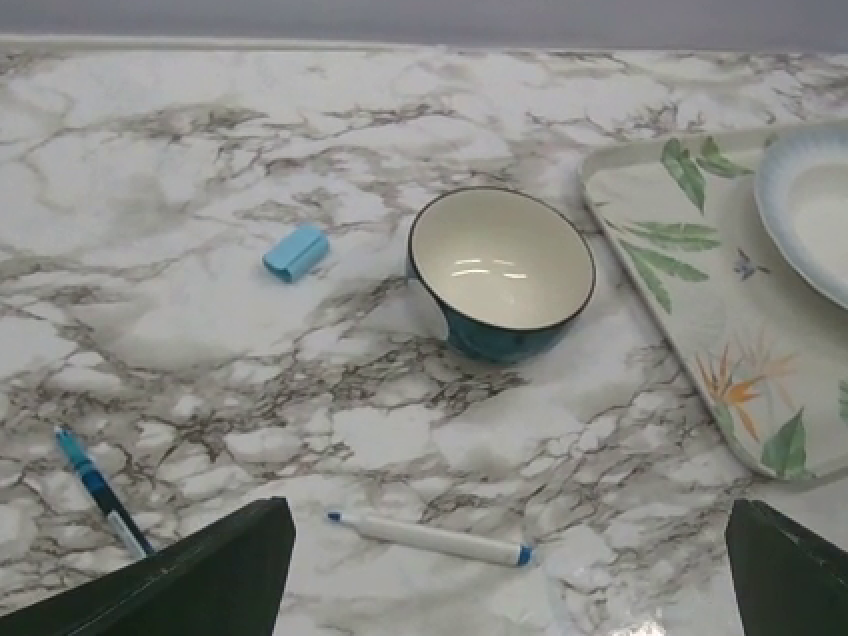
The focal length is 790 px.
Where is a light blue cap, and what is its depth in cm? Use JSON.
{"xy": [303, 249], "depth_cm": 49.4}
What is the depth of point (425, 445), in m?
0.462
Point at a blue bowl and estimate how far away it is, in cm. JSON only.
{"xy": [503, 265], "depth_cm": 51.0}
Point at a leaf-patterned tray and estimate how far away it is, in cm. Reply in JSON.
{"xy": [813, 393], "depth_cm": 55.9}
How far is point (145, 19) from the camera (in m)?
0.567
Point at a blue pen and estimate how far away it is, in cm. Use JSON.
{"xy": [81, 463], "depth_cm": 39.8}
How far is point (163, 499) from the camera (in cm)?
40.6
